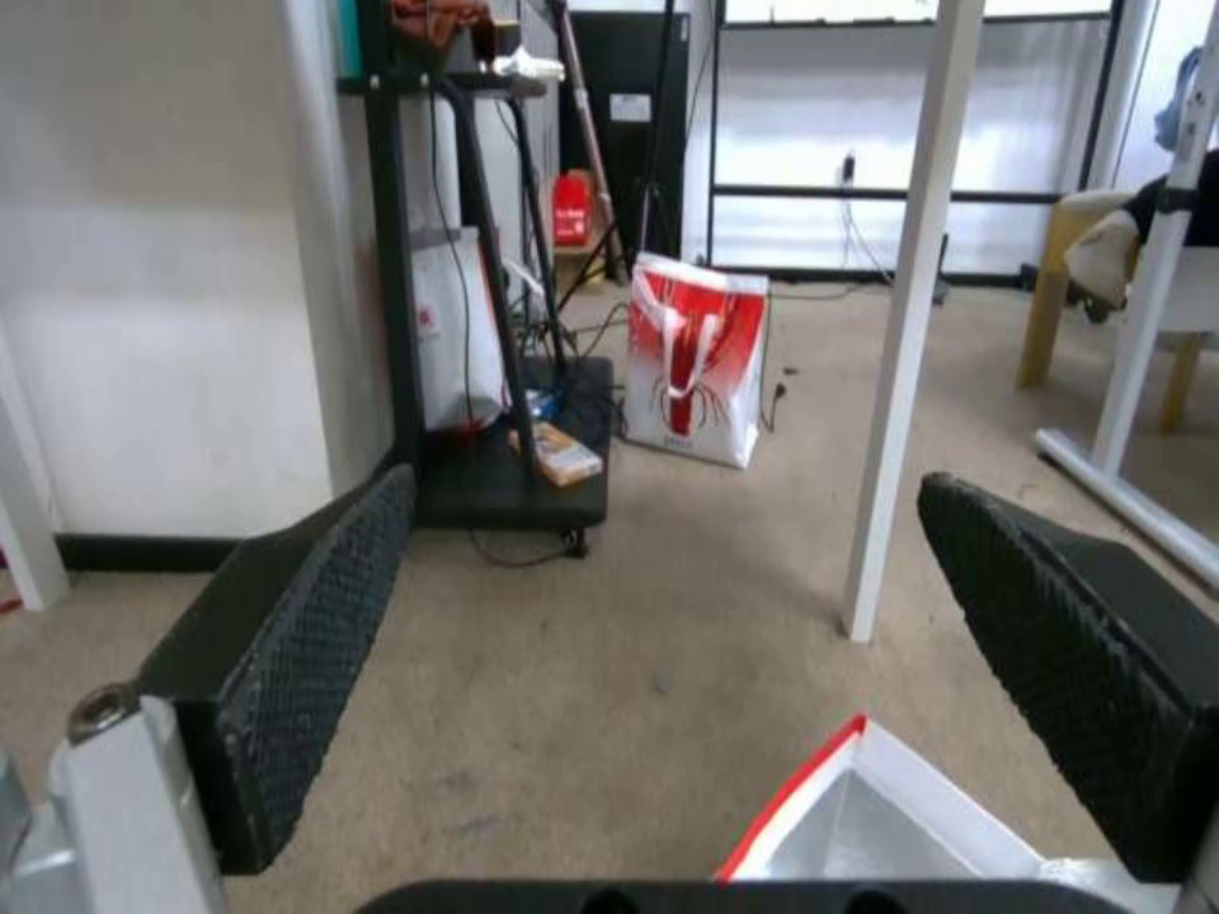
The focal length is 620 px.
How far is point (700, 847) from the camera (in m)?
0.647
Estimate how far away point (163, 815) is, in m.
0.058
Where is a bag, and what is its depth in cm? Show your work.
Location: (696, 357)
Opposite edges: (627, 355), (763, 366)
Size in the image = sqrt((763 - 627)^2 + (366 - 355)^2) = 136 px
Physical size ≈ 29.4 cm
Distance from the camera = focal length * physical size / size in the image = 620 * 29.4 / 136 = 134.0 cm
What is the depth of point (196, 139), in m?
0.806
